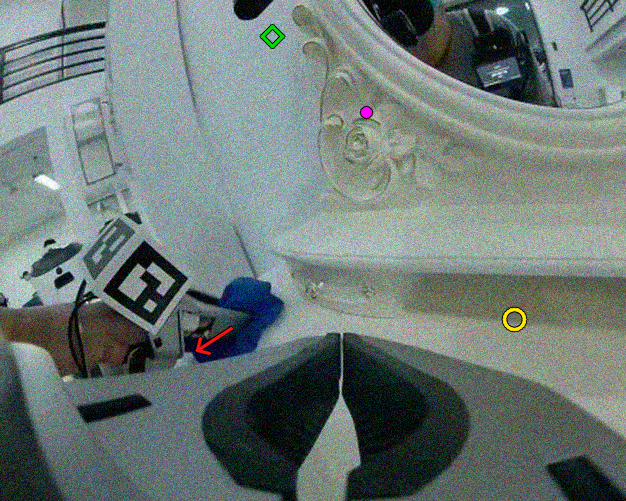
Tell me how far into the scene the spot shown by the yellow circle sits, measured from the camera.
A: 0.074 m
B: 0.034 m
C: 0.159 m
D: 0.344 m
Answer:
C
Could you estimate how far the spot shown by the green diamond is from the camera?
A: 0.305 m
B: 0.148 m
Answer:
A
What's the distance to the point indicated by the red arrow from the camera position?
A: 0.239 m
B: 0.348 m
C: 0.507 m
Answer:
A
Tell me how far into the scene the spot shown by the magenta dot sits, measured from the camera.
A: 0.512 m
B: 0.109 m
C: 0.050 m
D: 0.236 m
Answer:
D
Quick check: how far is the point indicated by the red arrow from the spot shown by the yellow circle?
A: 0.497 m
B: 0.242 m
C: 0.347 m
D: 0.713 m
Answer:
C
